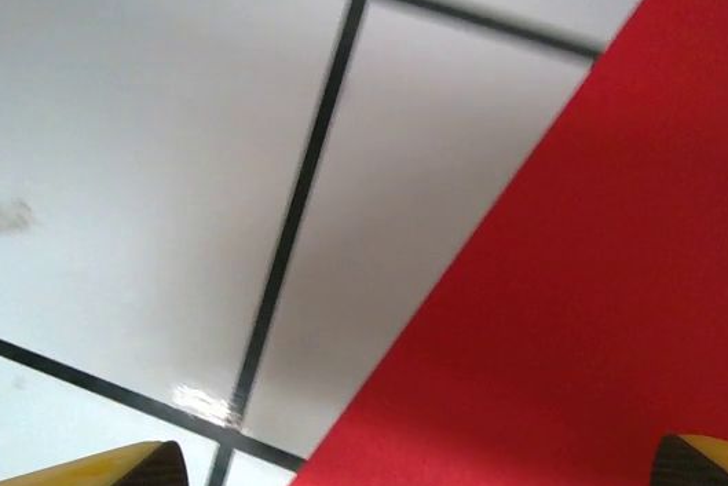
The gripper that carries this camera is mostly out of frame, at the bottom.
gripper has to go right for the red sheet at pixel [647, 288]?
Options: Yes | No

Yes

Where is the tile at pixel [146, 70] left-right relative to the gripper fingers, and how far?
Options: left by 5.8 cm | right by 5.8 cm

left by 5.8 cm

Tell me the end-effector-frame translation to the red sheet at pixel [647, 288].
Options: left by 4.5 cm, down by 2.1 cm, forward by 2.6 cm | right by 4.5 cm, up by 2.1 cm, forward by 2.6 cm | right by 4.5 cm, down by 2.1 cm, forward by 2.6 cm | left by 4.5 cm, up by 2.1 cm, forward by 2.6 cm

right by 4.5 cm, up by 2.1 cm, forward by 2.6 cm

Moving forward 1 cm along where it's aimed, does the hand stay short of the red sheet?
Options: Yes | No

Yes

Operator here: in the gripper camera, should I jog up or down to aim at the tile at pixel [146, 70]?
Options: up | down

up

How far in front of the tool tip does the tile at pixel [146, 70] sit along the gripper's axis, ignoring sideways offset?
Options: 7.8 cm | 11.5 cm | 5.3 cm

5.3 cm

